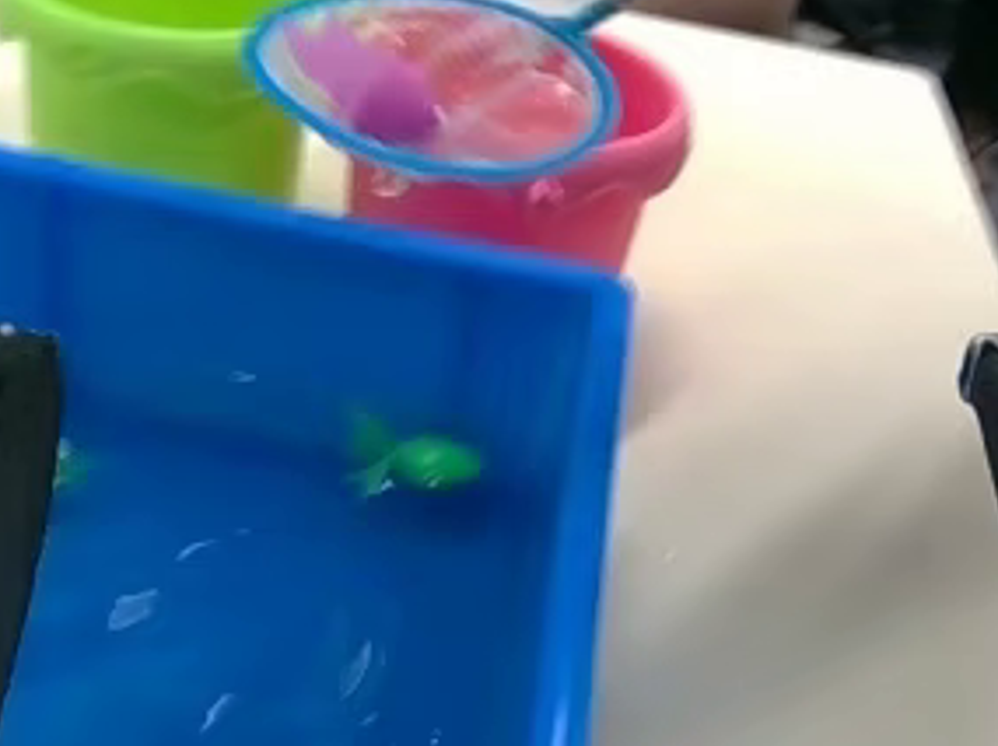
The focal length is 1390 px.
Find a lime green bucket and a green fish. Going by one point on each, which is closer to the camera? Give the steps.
Lime green bucket: pixel (148, 106), depth ≈ 43.1 cm
Green fish: pixel (428, 460), depth ≈ 37.0 cm
Comparison: 37.0 < 43.1
Answer: green fish
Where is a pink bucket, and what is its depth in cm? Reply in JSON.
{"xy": [576, 215], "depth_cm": 39.8}
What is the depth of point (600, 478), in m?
0.293
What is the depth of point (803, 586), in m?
0.382
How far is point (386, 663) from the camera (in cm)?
32.5
